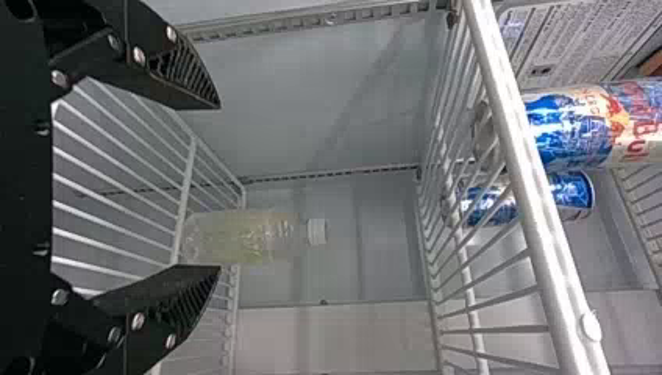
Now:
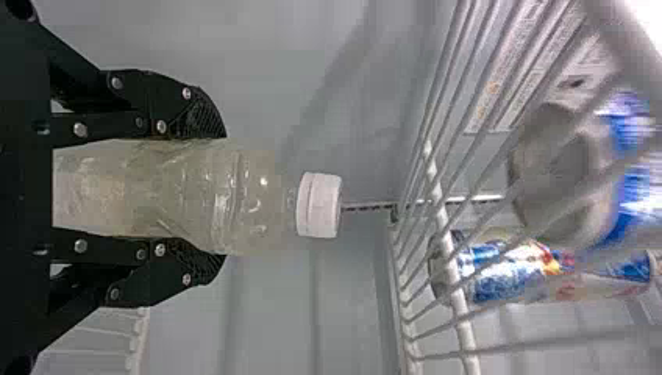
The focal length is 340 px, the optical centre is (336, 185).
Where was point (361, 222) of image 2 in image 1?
[394, 180]
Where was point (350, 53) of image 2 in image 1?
[382, 62]
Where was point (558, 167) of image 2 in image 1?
[486, 133]
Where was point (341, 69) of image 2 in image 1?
[376, 72]
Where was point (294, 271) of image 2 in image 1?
[342, 218]
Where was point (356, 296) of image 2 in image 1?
[391, 236]
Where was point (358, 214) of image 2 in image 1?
[391, 174]
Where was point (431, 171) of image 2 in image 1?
[441, 141]
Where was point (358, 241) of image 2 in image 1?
[391, 195]
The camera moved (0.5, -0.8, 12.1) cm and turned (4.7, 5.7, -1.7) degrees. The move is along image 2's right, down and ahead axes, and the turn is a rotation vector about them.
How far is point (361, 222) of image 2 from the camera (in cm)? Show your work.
In image 1: (394, 180)
Lens distortion: small
Corrected for the turn = (394, 180) rotated by (-4.7, -5.7, 1.7) degrees = (359, 209)
Disparity in y = 209 - 222 = -13 px
Pixels from centre = 209 - 185 = 24 px
Depth = (focal length * move down - pixels from centre * move ahead) / disparity = (340 * (-0.8) - 24 * 12.1) / (-13) = (-272 - 290.4) / (-13) = -562.4 / (-13) = 43.3 cm
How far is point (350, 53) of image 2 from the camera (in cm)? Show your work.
In image 1: (382, 62)
Lens distortion: small
Corrected for the turn = (382, 62) rotated by (-4.7, -5.7, 1.7) degrees = (350, 94)
Disparity in y = 94 - 53 = 41 px
Pixels from centre = 94 - 185 = -91 px
Depth = (focal length * move down - pixels from centre * move ahead) / disparity = (340 * (-0.8) - (-91) * 12.1) / 41 = (-272 - (-1101.1)) / 41 = 829.1 / 41 = 20.2 cm
